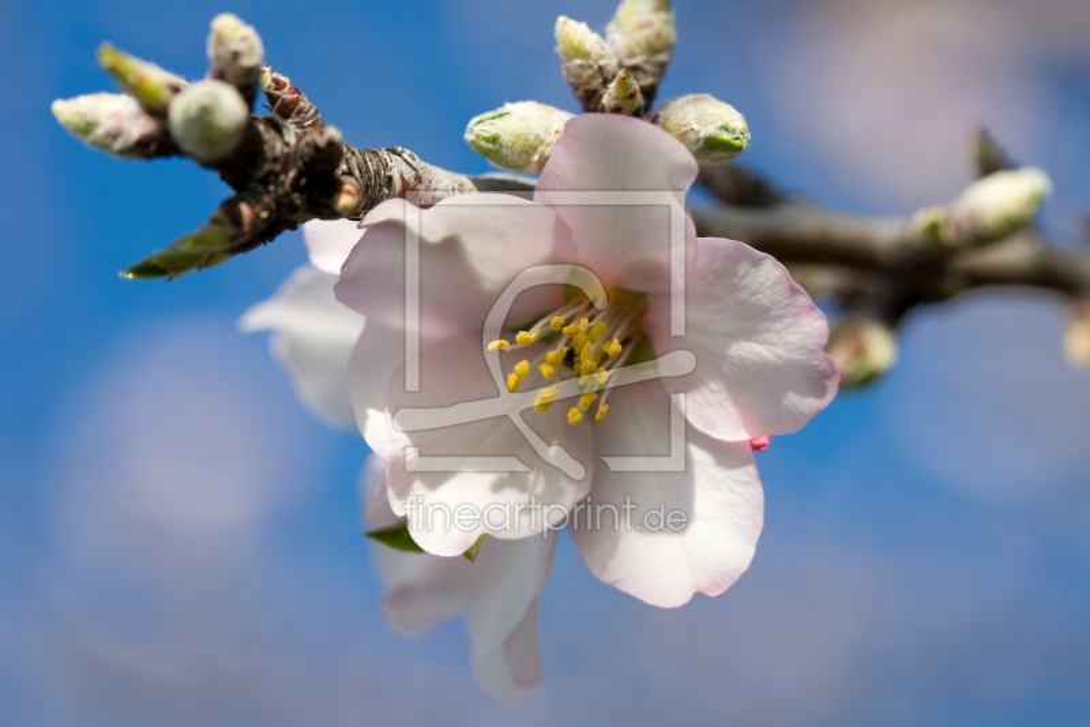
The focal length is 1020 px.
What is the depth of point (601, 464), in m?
0.081
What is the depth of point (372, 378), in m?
0.078
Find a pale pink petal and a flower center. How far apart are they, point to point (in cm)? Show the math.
Pale pink petal: at (454, 259), depth ≈ 7.6 cm
Flower center: at (579, 349), depth ≈ 8.3 cm
Offset across the image ≈ 1.2 cm
Depth offset = 8.3 − 7.6 = 0.7 cm
Distance = √(offset across the image² + depth offset²) = √(1.2² + 0.7²) = 1.4 cm
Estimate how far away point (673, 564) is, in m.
0.076
